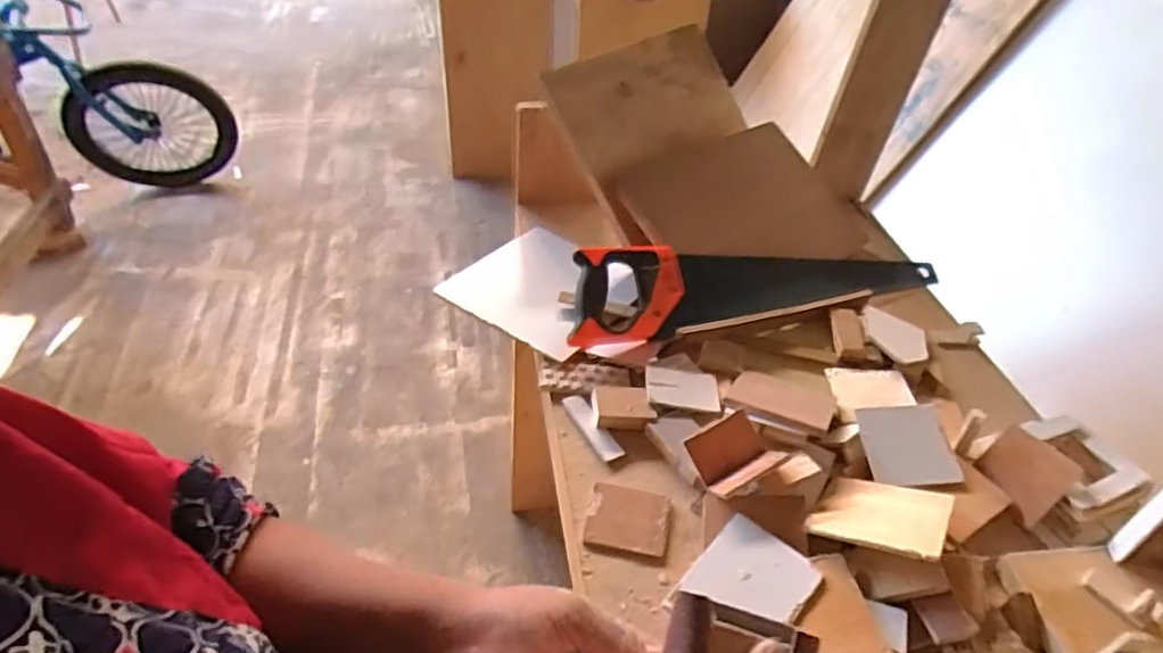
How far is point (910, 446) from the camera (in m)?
0.67
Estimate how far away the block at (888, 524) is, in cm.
59.6
